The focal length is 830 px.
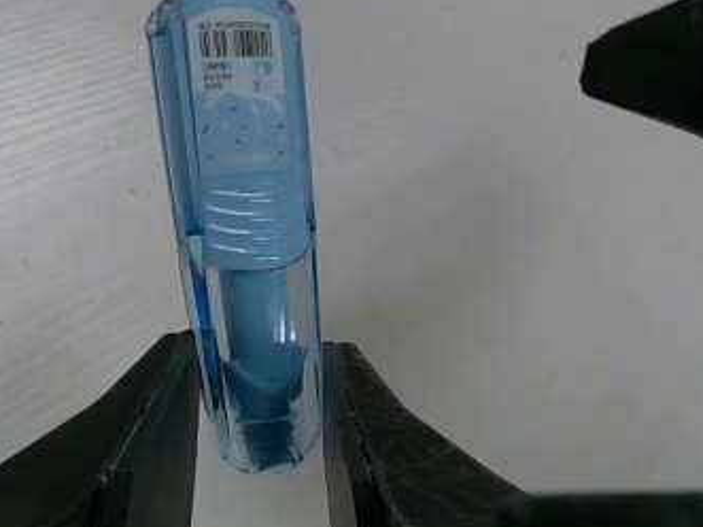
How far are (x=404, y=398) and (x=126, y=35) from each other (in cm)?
17.5

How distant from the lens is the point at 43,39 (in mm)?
277

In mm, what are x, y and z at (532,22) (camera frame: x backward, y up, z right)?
(-424, 121, 90)

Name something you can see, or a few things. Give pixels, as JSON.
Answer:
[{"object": "clear blue case", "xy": [241, 222]}]

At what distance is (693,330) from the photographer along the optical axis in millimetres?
451

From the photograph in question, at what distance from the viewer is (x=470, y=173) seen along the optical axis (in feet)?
1.245

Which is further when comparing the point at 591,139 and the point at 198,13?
the point at 591,139

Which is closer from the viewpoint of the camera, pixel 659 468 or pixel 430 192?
pixel 430 192

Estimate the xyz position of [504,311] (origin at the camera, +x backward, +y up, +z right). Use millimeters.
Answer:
(-376, -21, 67)

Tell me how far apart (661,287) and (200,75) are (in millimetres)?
361

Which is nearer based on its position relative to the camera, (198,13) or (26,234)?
(198,13)

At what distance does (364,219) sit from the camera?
340mm

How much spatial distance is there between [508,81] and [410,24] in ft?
0.199

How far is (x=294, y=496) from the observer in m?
0.299

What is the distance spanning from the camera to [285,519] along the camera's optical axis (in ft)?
0.972

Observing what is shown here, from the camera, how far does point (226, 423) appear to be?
148 mm

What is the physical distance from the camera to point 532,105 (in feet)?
1.351

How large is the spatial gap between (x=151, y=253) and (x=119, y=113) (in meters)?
0.051
